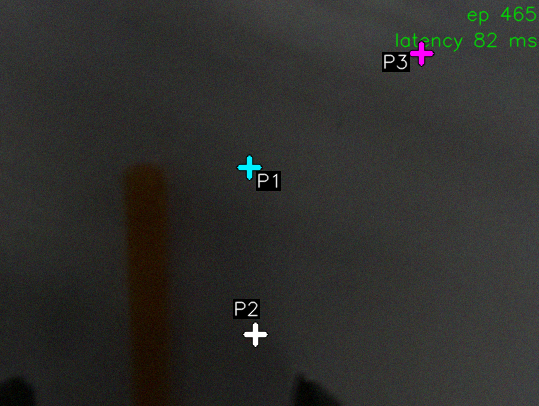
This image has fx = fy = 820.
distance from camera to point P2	15 centimeters.
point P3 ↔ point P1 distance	3 centimeters.
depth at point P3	15 centimeters.
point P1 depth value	15 centimeters.
